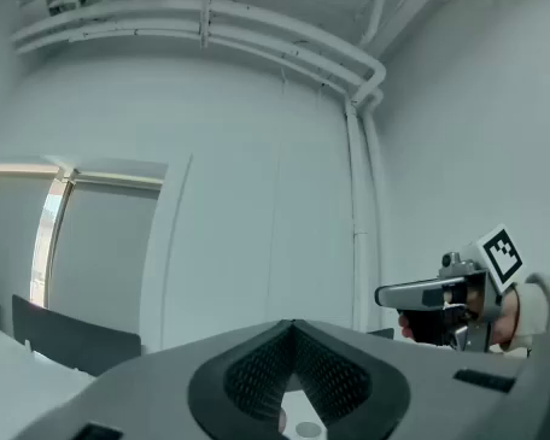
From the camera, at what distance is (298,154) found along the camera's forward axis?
3.649 ft

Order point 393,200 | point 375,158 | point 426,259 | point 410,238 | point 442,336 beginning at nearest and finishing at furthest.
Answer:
point 442,336, point 426,259, point 410,238, point 393,200, point 375,158

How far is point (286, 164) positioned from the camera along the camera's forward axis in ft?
3.466

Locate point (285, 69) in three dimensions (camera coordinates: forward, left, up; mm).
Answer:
(1309, -62, 1271)

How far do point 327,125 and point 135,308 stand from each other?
1.679 meters

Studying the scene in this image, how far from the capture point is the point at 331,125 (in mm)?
1317

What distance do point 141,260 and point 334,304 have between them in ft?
3.395

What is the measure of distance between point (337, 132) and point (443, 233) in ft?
3.403

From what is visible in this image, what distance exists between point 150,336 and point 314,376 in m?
0.833

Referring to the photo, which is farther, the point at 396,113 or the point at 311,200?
the point at 396,113

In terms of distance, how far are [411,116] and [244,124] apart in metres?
1.196

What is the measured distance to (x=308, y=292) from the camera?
2.847 ft

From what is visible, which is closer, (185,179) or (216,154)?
(185,179)

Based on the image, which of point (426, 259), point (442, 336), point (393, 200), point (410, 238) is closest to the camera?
point (442, 336)

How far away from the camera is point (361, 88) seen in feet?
4.047

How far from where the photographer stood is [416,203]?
3.087 feet

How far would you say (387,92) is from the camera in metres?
1.288

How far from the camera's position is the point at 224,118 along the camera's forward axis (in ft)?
3.370

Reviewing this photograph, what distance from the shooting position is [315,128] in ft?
4.081

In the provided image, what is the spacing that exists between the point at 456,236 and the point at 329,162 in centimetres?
89.2

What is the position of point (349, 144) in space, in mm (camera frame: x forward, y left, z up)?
(1316, -570, 608)

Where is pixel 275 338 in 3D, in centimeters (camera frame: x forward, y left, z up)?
(8.3, 0.1, -6.1)

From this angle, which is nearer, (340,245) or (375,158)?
(340,245)
